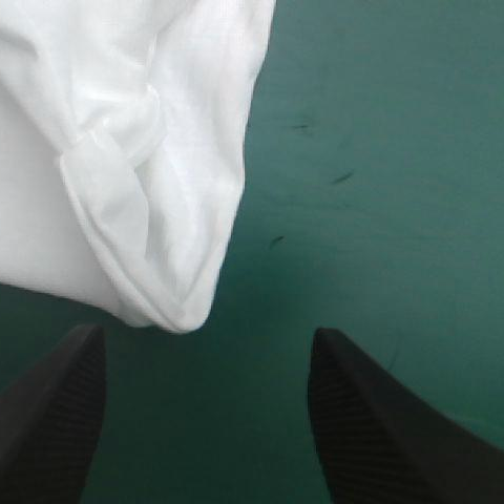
The T-shirt near 176,309 lies ahead of the gripper tips, along the gripper axis, by 43 mm.
With respect to the gripper tips, the lateral displacement of the T-shirt near 176,309 is 10 mm to the left.
